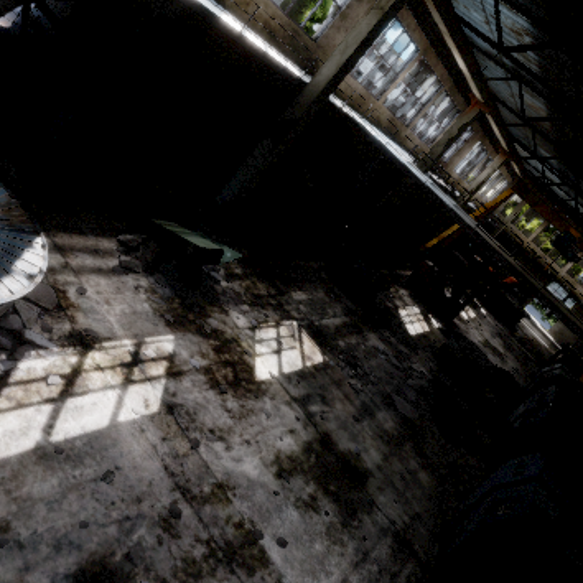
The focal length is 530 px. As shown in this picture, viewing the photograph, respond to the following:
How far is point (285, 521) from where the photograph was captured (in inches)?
292

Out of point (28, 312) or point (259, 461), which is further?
point (259, 461)

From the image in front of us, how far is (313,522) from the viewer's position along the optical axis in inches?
304

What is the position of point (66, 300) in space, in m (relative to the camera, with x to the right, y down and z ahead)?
(-3.08, 0.09, 7.91)

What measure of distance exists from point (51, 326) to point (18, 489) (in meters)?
2.34

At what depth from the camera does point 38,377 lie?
6.63 metres

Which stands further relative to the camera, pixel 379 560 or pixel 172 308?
pixel 172 308

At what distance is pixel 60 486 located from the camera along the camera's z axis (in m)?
5.80

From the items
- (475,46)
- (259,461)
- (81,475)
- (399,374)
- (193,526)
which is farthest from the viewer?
(475,46)

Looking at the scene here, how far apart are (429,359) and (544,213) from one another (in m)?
16.2

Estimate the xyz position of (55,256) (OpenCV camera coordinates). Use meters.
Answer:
(-3.49, -0.58, 8.48)

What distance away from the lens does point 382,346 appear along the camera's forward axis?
585 inches

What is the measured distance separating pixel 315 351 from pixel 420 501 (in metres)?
3.69

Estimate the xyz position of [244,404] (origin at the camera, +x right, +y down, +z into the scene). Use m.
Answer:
(-0.68, 1.76, 8.75)

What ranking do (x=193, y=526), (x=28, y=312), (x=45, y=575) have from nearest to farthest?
1. (x=45, y=575)
2. (x=193, y=526)
3. (x=28, y=312)

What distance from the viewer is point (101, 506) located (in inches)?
233

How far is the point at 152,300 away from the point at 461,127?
16675mm

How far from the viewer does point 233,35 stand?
432 inches

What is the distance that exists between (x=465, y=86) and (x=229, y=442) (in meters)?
23.4

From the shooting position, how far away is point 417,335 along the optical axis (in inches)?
706

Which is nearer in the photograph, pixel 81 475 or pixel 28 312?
pixel 81 475

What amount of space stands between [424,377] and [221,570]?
10.0 meters

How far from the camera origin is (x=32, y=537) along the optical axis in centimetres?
528
